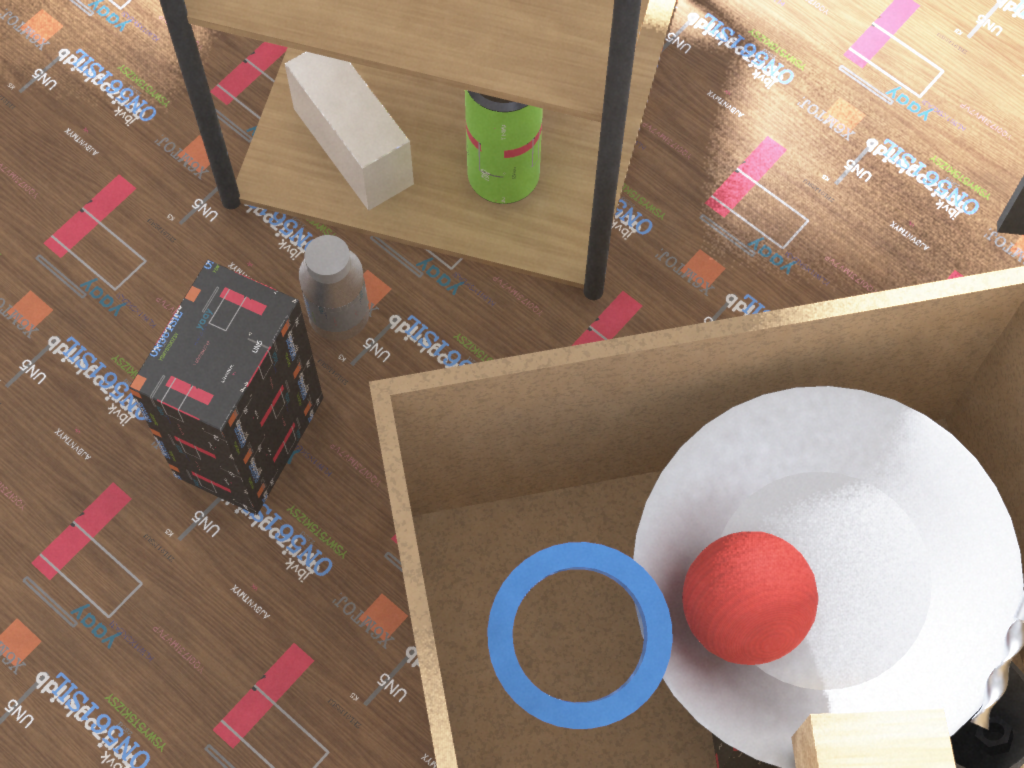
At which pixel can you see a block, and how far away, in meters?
(351, 126), 1.194 meters

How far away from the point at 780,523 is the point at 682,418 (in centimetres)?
10.6

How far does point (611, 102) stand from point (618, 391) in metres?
0.171

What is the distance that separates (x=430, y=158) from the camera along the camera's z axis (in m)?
1.256

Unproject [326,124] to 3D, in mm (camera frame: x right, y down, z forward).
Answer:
(-132, -184, 1204)

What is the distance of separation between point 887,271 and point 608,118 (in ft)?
1.076

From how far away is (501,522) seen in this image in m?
1.152

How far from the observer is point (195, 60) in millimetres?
1071

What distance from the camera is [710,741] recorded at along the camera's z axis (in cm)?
109.5

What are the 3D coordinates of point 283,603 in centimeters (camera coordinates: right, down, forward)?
(-15.2, 14.6, 113.2)

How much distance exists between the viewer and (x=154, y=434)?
1089 millimetres

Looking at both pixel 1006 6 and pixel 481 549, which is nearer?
pixel 481 549

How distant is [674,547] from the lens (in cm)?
100.0

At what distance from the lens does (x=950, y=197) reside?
125.5 cm

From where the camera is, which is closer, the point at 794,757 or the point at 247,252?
the point at 794,757

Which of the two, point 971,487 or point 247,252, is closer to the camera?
point 971,487

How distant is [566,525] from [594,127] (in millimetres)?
311

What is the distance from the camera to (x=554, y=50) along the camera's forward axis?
1.026 metres
